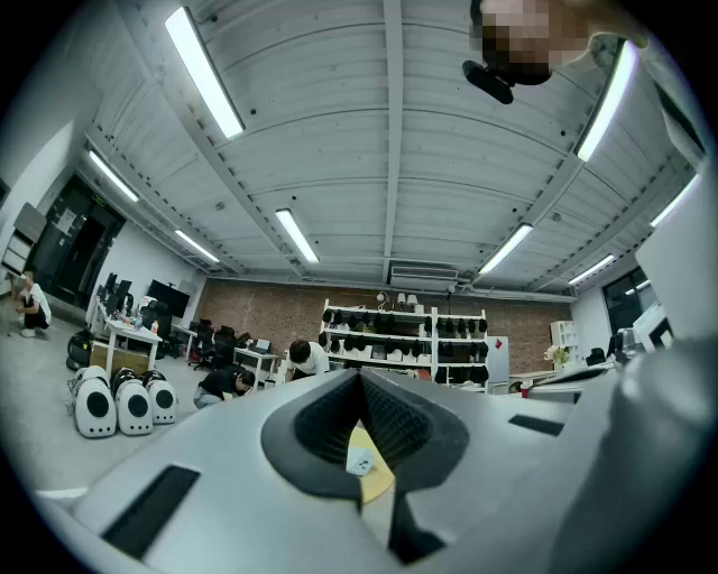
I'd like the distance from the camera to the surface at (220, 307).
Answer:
3.952 metres
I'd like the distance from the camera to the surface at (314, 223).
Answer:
2.551 metres
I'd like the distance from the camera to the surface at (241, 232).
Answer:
2.845 metres
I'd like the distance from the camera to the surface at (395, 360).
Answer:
2.576 metres
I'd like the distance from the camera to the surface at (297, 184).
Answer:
1.862 metres
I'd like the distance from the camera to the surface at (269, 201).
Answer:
2.130 metres
